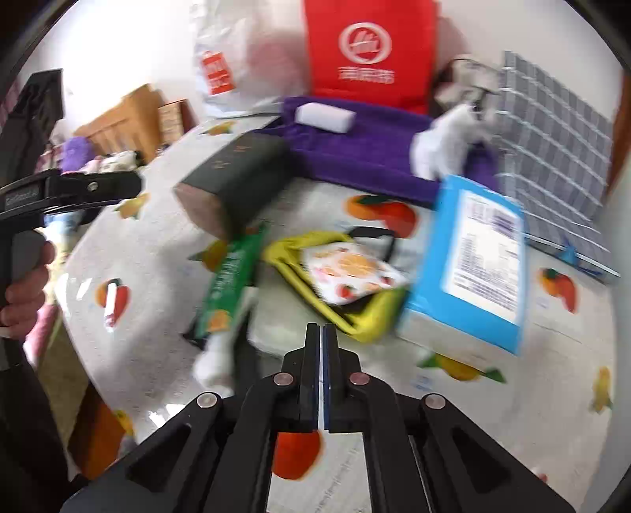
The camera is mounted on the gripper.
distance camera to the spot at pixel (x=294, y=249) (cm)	18.9
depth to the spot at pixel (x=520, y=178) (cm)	25.6
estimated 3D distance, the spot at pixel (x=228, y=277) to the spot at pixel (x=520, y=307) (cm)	22.2
